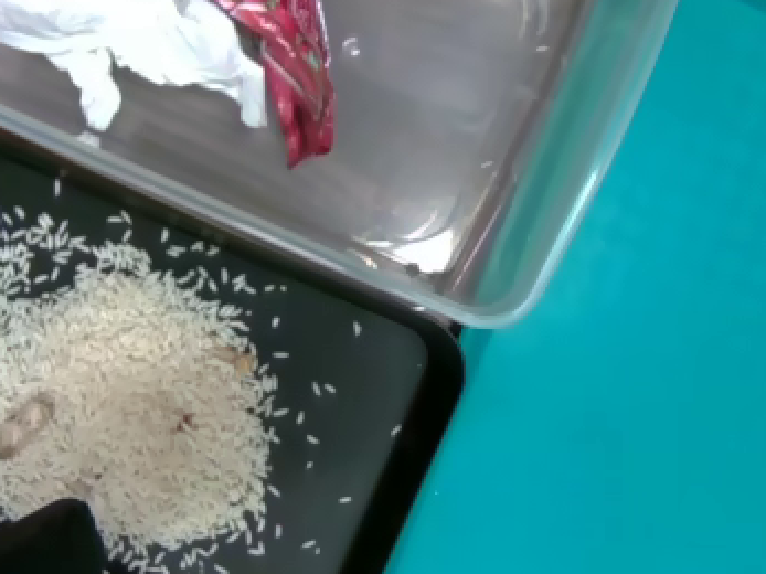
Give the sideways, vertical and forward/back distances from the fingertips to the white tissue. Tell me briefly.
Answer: That's 13.5 cm left, 4.3 cm up and 22.2 cm forward.
